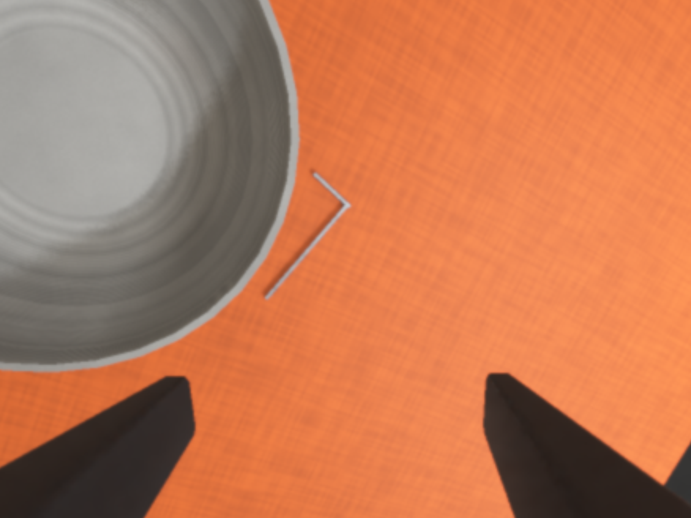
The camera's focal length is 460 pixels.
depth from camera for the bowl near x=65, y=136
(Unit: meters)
Somewhere near 0.207 meters.
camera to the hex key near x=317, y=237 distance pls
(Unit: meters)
The depth is 0.235 meters.
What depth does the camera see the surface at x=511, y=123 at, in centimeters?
Maybe 24.6 centimeters.
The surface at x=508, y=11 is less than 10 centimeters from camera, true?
no
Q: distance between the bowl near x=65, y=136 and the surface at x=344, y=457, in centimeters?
Approximately 21.5 centimeters.
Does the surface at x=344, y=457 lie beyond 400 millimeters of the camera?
no
